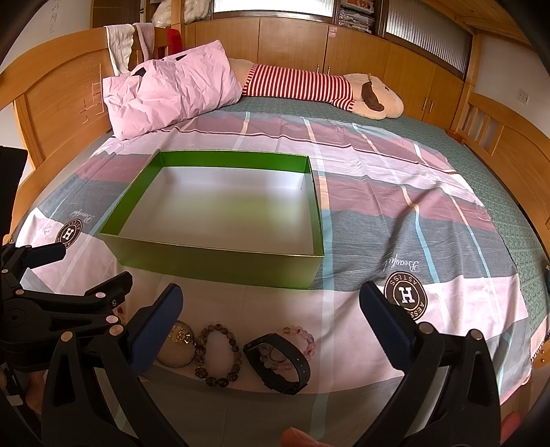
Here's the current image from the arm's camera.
**Question:** When you look at this picture and think about how far things are from the camera, which would you say is nearer, pixel <315, 91> or pixel <241, 256>? Answer in a sentence.
**Answer:** Pixel <241, 256> is in front.

**Question:** Out of pixel <135, 167> and pixel <284, 350>, which one is the farther away? Answer in a sentence.
**Answer:** I'd go with pixel <135, 167>.

**Question:** please estimate depth for pixel <110, 112>
A rough figure will do. Tell me briefly.
**Answer:** 49 centimeters.

**Question:** Pixel <135, 167> is how far from pixel <241, 256>? A rough figure will do. Answer in a sentence.
**Answer:** The distance is about 41 centimeters.

**Question:** camera distance: pixel <344, 360> less than pixel <230, 403>?
**Answer:** no

**Question:** Between pixel <344, 360> and pixel <230, 403>, how far is it? A rough figure will do. Answer in a sentence.
**Answer:** That's roughly 13 centimeters.

